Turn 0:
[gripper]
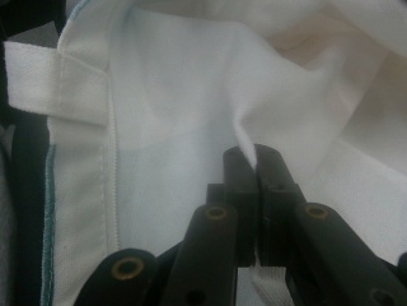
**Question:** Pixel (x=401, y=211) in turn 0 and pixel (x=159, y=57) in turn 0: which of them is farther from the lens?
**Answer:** pixel (x=159, y=57) in turn 0

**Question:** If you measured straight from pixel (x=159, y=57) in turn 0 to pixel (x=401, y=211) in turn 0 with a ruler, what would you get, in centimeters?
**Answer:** 15.9

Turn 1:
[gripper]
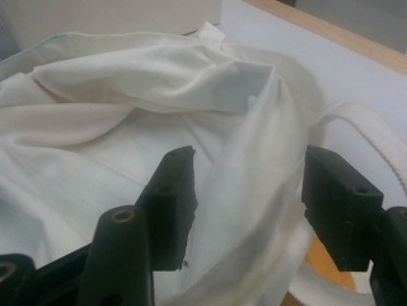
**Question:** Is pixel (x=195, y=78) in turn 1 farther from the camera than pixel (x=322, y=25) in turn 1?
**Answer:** no

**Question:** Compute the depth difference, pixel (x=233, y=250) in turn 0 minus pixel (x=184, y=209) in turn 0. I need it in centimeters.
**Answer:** -9.0

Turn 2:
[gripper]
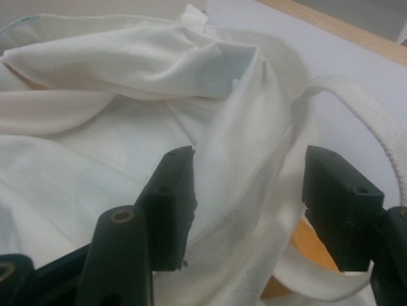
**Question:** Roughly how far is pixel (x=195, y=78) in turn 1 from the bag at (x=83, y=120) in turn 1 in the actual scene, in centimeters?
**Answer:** 10.2

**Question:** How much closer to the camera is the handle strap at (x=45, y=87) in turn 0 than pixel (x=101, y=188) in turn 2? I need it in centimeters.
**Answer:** 6.7

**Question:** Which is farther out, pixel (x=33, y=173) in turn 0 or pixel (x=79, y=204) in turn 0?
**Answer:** pixel (x=33, y=173) in turn 0

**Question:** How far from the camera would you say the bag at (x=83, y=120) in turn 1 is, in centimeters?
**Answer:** 24.2

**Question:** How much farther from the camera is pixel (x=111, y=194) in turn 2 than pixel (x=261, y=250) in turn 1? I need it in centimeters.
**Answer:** 9.8

